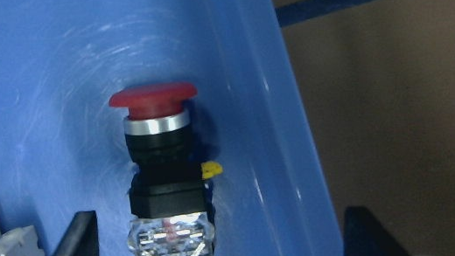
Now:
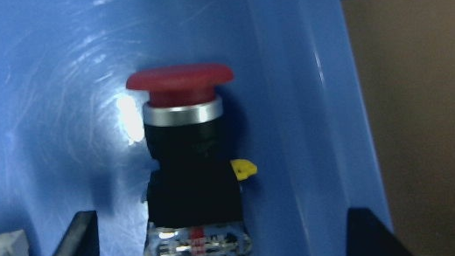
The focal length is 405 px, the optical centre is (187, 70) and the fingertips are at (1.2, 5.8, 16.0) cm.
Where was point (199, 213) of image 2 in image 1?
[172, 207]
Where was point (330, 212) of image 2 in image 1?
[286, 203]
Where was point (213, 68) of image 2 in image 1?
[179, 87]
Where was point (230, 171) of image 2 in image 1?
[196, 170]
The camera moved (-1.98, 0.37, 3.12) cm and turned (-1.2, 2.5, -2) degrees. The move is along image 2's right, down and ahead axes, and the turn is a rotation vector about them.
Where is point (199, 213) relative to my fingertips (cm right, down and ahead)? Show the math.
In image 1: (172, 207)
Lens distortion: small
Without the rotation = (172, 207) rotated by (1.2, -2.5, 2) degrees = (150, 197)
Shift in x = 150 − 199 = -49 px
Pixels from centre = 150 − 187 = -37 px
Depth = (focal length × move right − pixels from centre × move ahead) ÷ shift = (405 × (-1.98) − (-37) × 3.12) ÷ (-49) = (-801.9 − (-115.44)) ÷ (-49) = -686.46 ÷ (-49) = 14.0 cm
Right of the camera = (x − centre x) × depth ÷ focal length = (199 − 187) × 14.0 ÷ 405 = 0.4 cm
Down from the camera = (y − centre y) × depth ÷ focal length = (213 − 70) × 14.0 ÷ 405 = 4.9 cm
Offset = (right, down, depth) − fingertips = (0.4, 4.9, 14.0) − (1.2, 5.8, 16.0) = (-0.8, -0.9, -2.0) cm
Between the fingers? maybe
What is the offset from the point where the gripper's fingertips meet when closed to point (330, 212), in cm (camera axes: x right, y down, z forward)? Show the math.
In image 1: (286, 203)
Lens distortion: small
Without the rotation = (286, 203) rotated by (1.2, -2.5, 2) degrees = (262, 195)
Shift in x = 262 − 330 = -68 px
Pixels from centre = 262 − 187 = 75 px
Depth = (focal length × move right − pixels from centre × move ahead) ÷ shift = (405 × (-1.98) − 75 × 3.12) ÷ (-68) = (-801.9 − 234) ÷ (-68) = -1035.9 ÷ (-68) = 15.2 cm
Right of the camera = (x − centre x) × depth ÷ focal length = (330 − 187) × 15.2 ÷ 405 = 5.4 cm
Down from the camera = (y − centre y) × depth ÷ focal length = (212 − 70) × 15.2 ÷ 405 = 5.3 cm
Offset = (right, down, depth) − fingertips = (5.4, 5.3, 15.2) − (1.2, 5.8, 16.0) = (4.2, -0.5, -0.8) cm
Between the fingers? maybe
